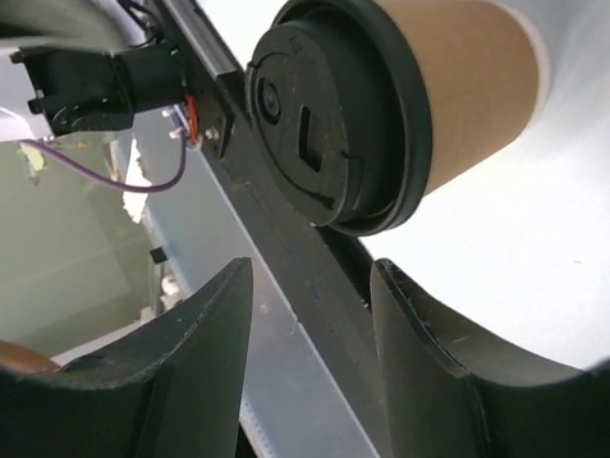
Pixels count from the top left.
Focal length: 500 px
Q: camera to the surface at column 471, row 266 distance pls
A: Roughly 27.5 centimeters
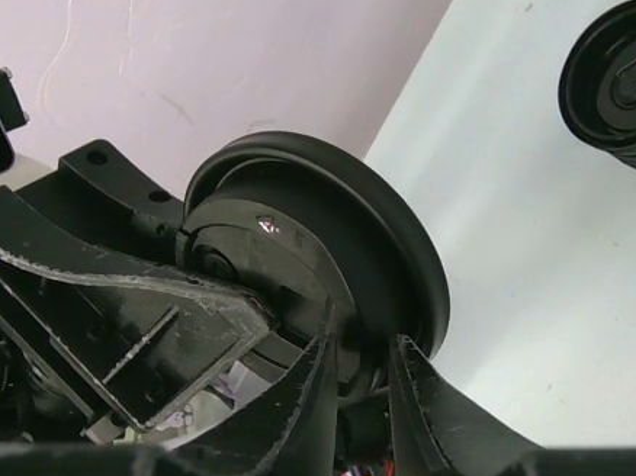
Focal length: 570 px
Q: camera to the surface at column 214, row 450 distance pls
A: Roughly 7.4 centimeters
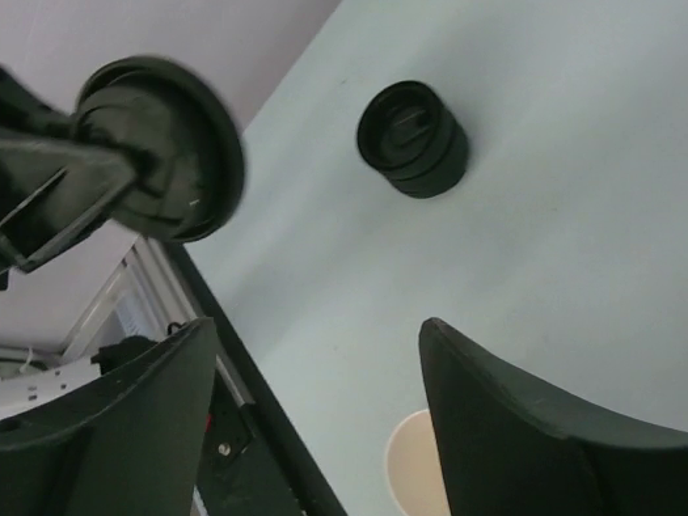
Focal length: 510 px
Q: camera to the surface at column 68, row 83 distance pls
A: Roughly 61.8 centimeters
